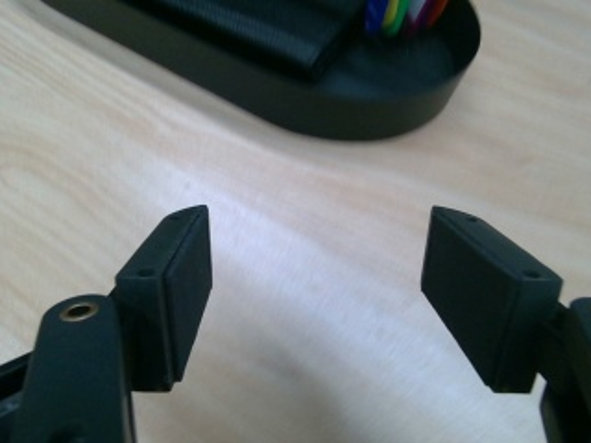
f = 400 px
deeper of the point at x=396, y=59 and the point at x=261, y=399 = point at x=396, y=59
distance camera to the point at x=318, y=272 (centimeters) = 16.3
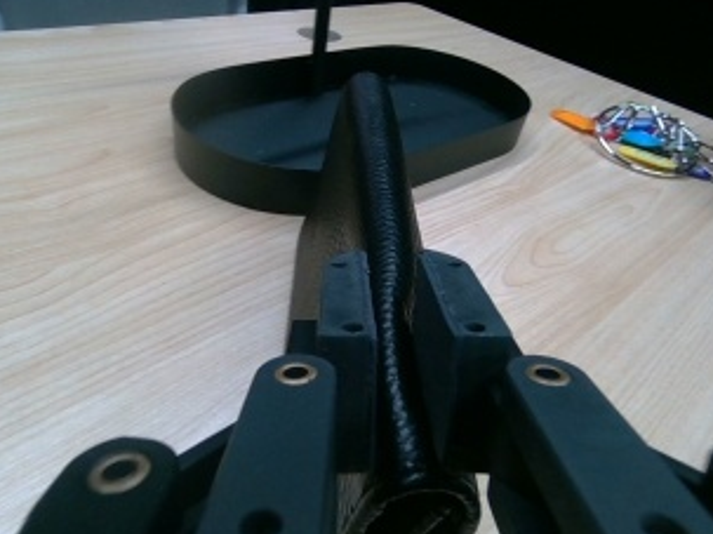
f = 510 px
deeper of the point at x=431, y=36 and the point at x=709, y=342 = point at x=431, y=36
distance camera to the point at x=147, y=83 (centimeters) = 39.7
